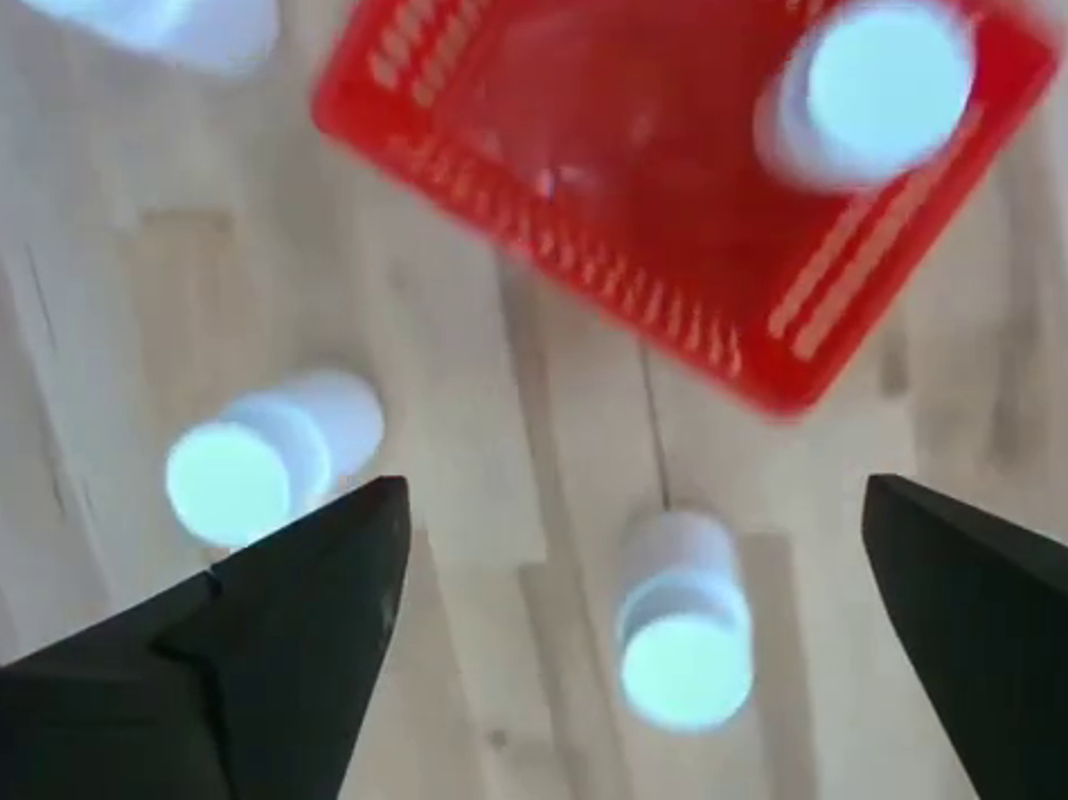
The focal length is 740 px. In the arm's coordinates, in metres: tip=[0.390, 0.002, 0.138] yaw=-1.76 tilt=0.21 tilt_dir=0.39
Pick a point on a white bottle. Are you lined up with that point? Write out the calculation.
White bottle: pixel (208, 30)
Spot straight below the gripper: (667, 365)
Gap right in the picture ≈ -0.131 m
Gap up in the picture ≈ 0.100 m
Picture right, in the arm's axes = (cos(yaw), sin(yaw)) = (cos(-1.76), sin(-1.76)) = (-0.188, -0.982)
Picture up, in the arm's axes = (-sin(yaw), cos(yaw)) = (0.982, -0.188)
Move = gap right * picture right + gap up * picture up = -0.131 * (-0.188, -0.982) + 0.100 * (0.982, -0.188) = (0.123, 0.110) m
Goal = tip + move = (0.390, 0.002) + (0.123, 0.110) = (0.513, 0.112) m
Length of the move = sqrt(0.123^2 + 0.110^2) = 0.165 m
Lined up (within 0.02 m)? 0.165 >= 0.02, so no
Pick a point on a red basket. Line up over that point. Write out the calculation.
Red basket: pixel (548, 102)
Spot straight below the gripper: (667, 365)
Gap right in the picture ≈ -0.040 m
Gap up in the picture ≈ 0.085 m
Picture right, in the arm's axes = (cos(yaw), sin(yaw)) = (cos(-1.76), sin(-1.76)) = (-0.188, -0.982)
Picture up, in the arm's axes = (-sin(yaw), cos(yaw)) = (0.982, -0.188)
Move = gap right * picture right + gap up * picture up = -0.040 * (-0.188, -0.982) + 0.085 * (0.982, -0.188) = (0.091, 0.023) m
Goal = tip + move = (0.390, 0.002) + (0.091, 0.023) = (0.481, 0.025) m
Length of the move = sqrt(0.091^2 + 0.023^2) = 0.094 m
Lined up already (within 0.02 m)? 0.094 >= 0.02, so no
